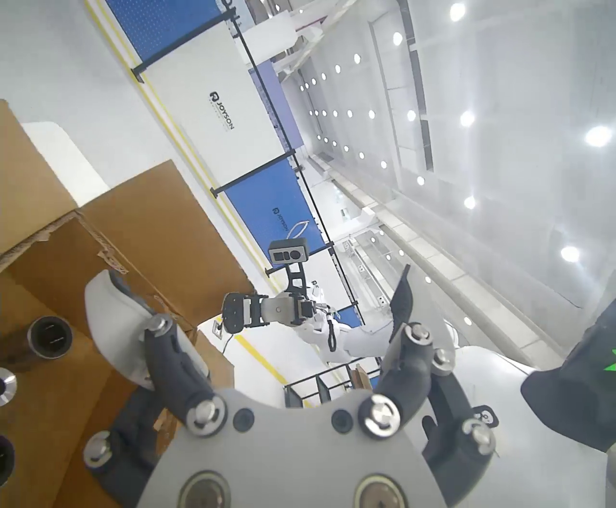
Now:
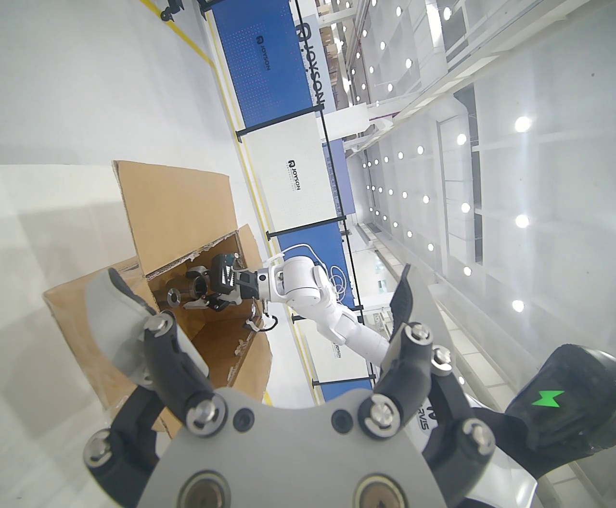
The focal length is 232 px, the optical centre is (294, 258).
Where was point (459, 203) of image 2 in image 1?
[405, 112]
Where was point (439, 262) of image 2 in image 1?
[393, 177]
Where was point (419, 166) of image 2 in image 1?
[359, 77]
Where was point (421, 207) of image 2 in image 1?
[368, 123]
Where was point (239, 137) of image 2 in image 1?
[138, 76]
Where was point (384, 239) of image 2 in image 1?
[338, 167]
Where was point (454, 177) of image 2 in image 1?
[397, 83]
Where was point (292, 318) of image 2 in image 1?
[266, 272]
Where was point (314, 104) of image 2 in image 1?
[221, 11]
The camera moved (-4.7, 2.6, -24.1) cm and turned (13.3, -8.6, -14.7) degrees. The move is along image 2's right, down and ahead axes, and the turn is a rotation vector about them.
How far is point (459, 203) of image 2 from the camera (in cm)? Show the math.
Same point in image 1: (405, 112)
Lens distortion: small
Without the rotation = (405, 112) rotated by (-13.3, 8.6, 14.7) degrees = (465, 204)
Shift in x = 465 - 459 = 6 px, too small to triangulate
Depth ~ 525.3 cm
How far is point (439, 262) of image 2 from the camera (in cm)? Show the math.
Same point in image 1: (393, 177)
Lens distortion: small
Without the rotation = (393, 177) rotated by (-13.3, 8.6, 14.7) degrees = (444, 262)
Shift in x = 444 - 439 = 5 px, too small to triangulate
Depth ~ 630.6 cm
